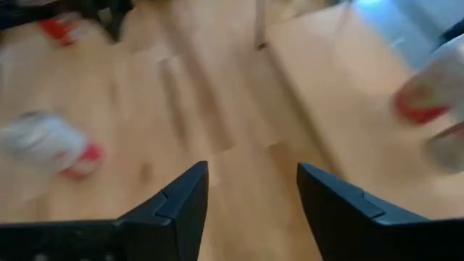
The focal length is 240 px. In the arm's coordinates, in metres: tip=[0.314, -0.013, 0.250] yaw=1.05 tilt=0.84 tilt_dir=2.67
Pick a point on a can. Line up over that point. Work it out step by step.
Can: pixel (42, 141)
Going straight down, the gripper lands at: (254, 225)
Error right in the picture ≈ -0.252 m
Error up in the picture ≈ 0.084 m
Picture right, in the arm's axes = (cos(yaw), sin(yaw)) = (cos(1.05), sin(1.05)) = (0.498, 0.867)
Picture up, in the arm's axes = (-sin(yaw), cos(yaw)) = (-0.867, 0.498)
Move = error right × picture right + error up × picture up = -0.252 × (0.498, 0.867) + 0.084 × (-0.867, 0.498) = (-0.198, -0.177) m
New position = tip + move = (0.314, -0.013) + (-0.198, -0.177) = (0.116, -0.190) m
Length of the move = √((-0.198)² + (-0.177)²) = 0.266 m
Lined up before moving (within 0.02 m)? 0.266 ≥ 0.02, so no
